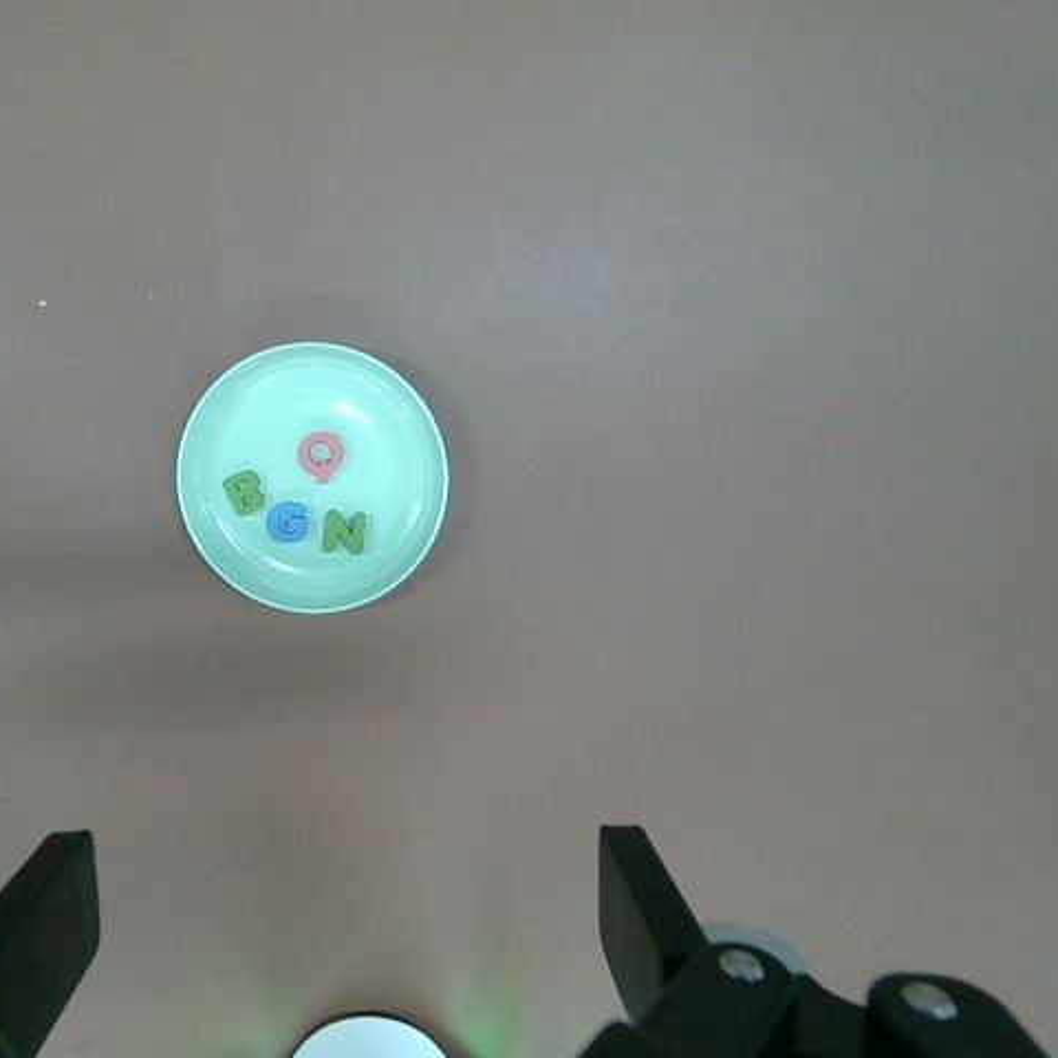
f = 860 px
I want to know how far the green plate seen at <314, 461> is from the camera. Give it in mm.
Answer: about 641 mm
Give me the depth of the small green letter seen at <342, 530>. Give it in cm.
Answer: about 64.8 cm
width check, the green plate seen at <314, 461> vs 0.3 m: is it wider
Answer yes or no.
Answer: no
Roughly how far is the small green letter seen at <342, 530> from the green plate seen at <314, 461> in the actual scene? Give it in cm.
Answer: about 5.6 cm
